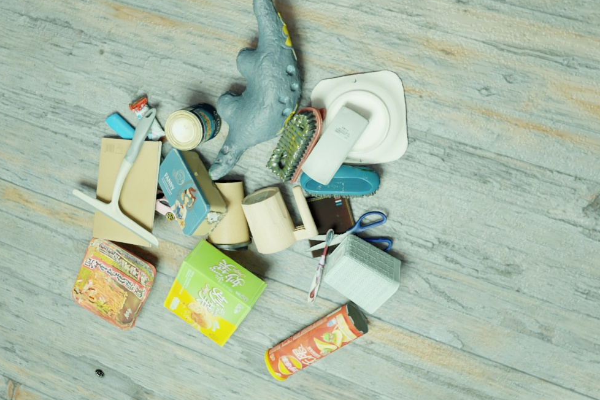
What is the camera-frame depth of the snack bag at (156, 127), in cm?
113.0
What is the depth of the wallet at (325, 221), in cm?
108.2
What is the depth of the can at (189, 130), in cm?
105.7
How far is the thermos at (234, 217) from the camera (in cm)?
111.0
